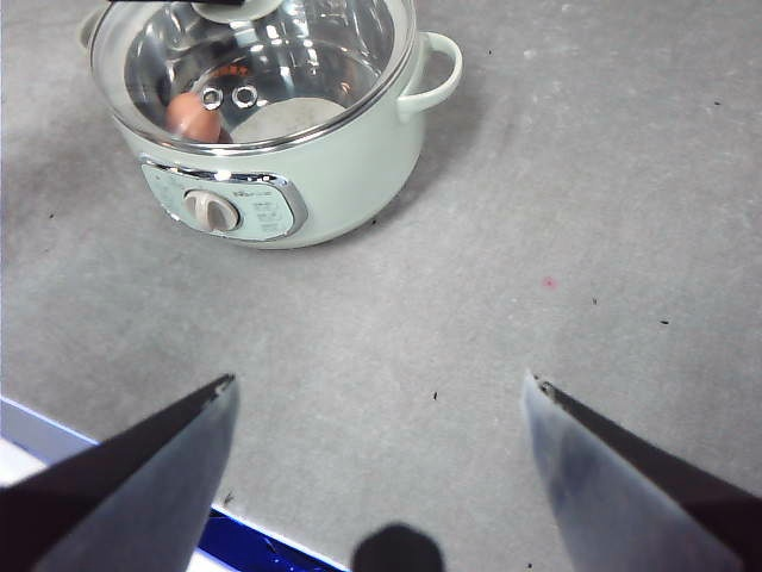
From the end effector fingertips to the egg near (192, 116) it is 37 centimetres.
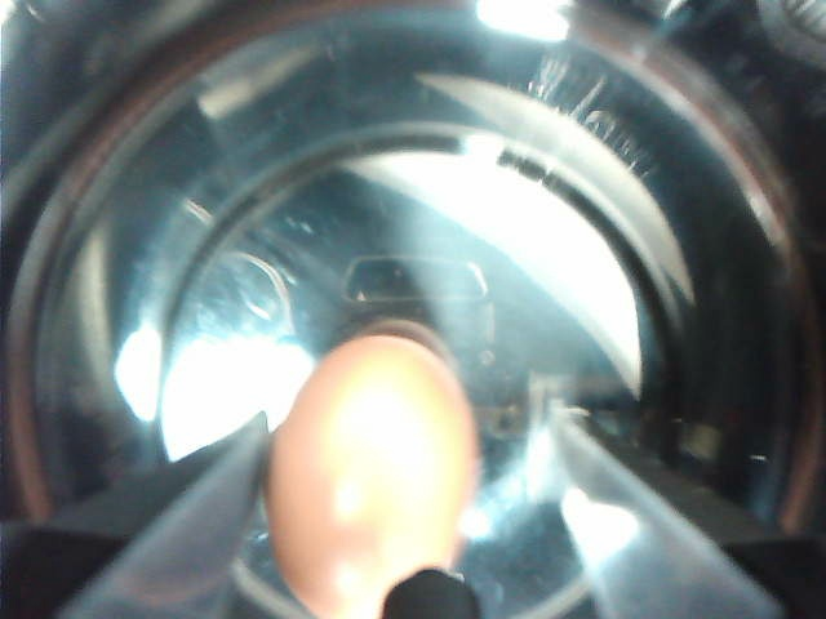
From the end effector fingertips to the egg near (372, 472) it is 4 centimetres.
